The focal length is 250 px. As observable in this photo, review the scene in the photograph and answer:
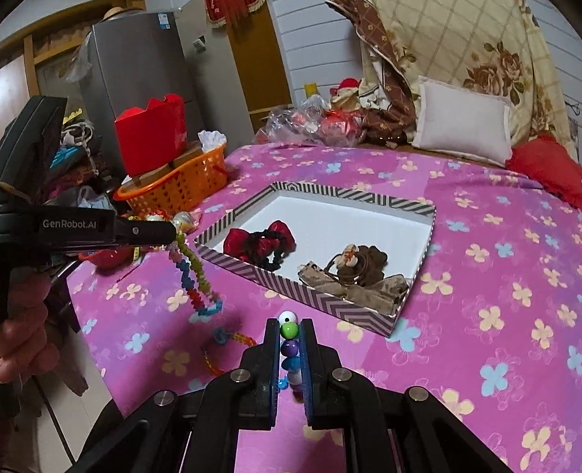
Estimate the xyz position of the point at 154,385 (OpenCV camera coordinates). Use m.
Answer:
(-0.155, 0.166, 0.212)

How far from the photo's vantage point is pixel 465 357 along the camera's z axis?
0.178 m

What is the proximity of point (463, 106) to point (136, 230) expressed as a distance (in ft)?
3.567

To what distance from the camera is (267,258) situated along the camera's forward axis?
0.351m

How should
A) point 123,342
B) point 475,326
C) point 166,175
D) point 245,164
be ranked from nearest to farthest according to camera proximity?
point 475,326, point 123,342, point 166,175, point 245,164

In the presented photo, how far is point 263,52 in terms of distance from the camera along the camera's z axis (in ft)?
3.718

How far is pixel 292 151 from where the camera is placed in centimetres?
85.5

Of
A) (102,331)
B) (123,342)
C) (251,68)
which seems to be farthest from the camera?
(251,68)

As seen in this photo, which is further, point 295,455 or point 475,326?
point 475,326

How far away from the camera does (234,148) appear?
65.91 inches

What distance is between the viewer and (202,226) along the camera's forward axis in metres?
0.505

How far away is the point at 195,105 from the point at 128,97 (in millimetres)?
444

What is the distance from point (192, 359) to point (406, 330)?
237 mm

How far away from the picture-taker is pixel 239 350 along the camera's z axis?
0.243 meters

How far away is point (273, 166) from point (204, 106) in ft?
4.123

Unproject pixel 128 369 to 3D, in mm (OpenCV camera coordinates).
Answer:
(-209, 165, 233)

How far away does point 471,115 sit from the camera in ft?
2.222

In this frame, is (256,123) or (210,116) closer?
(256,123)

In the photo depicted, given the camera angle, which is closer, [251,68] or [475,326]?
[475,326]

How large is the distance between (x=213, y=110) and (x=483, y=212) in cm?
172.5

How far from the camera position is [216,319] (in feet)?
0.936

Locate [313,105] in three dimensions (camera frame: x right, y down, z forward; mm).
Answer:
(102, -589, 1001)

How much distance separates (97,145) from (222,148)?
0.803 metres
